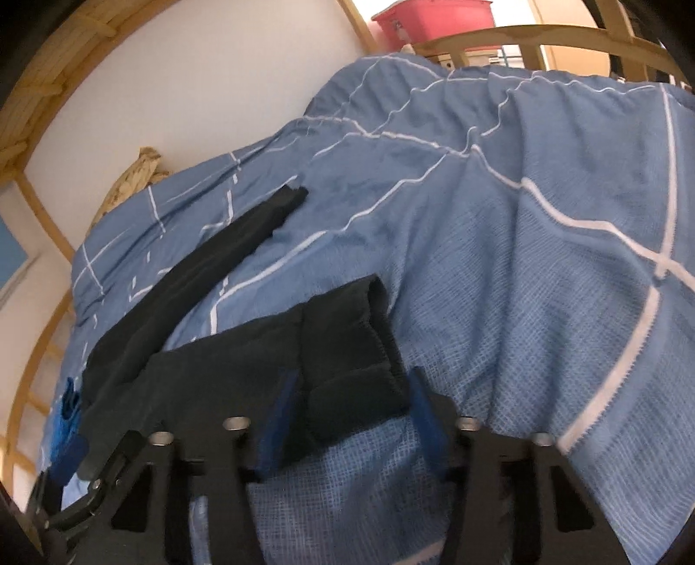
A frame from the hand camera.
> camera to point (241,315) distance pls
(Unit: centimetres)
Point (241,315) appears at a camera distance of 24.4 centimetres.
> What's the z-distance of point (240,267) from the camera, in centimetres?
The estimated depth of point (240,267) from the camera is 32.9 centimetres.
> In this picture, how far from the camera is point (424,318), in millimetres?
The range from the camera to point (424,318) is 141 millimetres.
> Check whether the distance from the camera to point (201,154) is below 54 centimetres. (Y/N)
N
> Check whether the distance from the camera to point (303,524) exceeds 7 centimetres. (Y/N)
Y
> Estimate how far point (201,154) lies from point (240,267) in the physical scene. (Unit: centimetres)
The actual distance between point (240,267) and point (201,154) is close to 100.8 centimetres.
